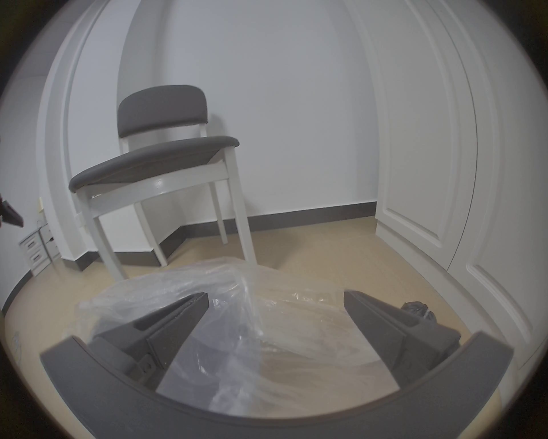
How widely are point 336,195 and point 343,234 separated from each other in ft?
0.751

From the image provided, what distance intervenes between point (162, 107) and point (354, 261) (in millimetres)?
968

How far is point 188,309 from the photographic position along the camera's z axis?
65 mm

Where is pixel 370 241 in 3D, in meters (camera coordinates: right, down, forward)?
(0.438, 0.097, 0.596)

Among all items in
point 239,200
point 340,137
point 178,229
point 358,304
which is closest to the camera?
point 358,304

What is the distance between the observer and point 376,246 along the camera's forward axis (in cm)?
55.8

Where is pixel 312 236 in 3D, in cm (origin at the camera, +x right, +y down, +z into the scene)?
(18.8, 8.0, 71.6)

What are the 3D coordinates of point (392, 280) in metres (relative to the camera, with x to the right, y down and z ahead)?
(0.381, 0.195, 0.379)

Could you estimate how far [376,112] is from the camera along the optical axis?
60.5 cm

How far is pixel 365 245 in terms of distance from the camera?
1.890ft

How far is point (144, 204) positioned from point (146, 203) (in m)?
0.019

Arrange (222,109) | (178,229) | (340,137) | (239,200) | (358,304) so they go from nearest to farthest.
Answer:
(358,304) < (239,200) < (222,109) < (340,137) < (178,229)

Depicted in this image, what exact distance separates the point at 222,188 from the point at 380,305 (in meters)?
0.794

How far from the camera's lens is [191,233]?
830 mm

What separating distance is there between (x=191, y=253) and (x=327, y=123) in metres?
0.958

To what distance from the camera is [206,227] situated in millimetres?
818

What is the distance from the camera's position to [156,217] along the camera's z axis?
1.976 ft

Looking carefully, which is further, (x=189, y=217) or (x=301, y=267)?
(x=189, y=217)

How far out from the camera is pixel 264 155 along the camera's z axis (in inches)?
27.50

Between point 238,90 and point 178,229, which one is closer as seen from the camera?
point 238,90

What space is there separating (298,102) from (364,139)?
0.402 metres

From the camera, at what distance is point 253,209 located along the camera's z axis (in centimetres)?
80.1

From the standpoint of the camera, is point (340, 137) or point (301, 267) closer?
point (301, 267)
